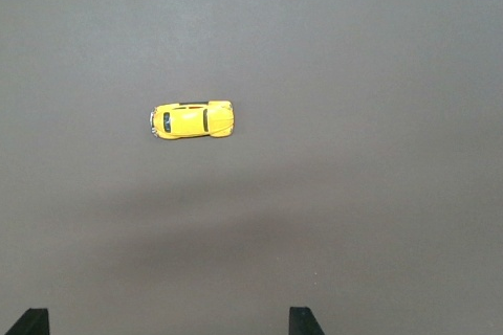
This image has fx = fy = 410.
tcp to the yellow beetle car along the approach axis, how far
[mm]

Measured along the approach axis, the fingertips are short of the yellow beetle car by 367 millimetres.

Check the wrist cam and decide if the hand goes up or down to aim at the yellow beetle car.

From the wrist cam's viewpoint, getting the tool on the yellow beetle car means going up.

